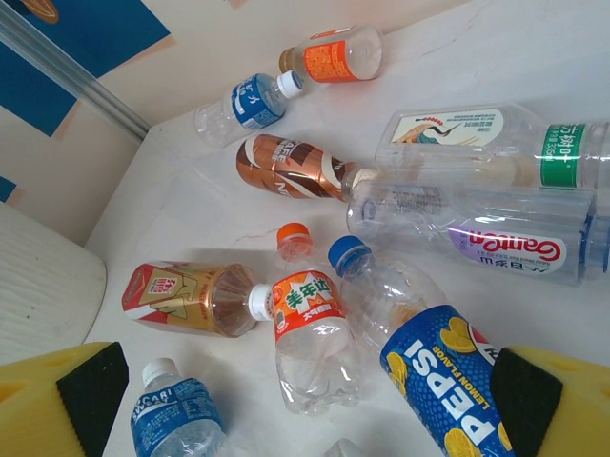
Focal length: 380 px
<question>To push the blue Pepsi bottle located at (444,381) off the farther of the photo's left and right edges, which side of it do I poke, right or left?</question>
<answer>right</answer>
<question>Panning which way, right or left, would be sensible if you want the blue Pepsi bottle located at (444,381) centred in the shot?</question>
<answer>right</answer>
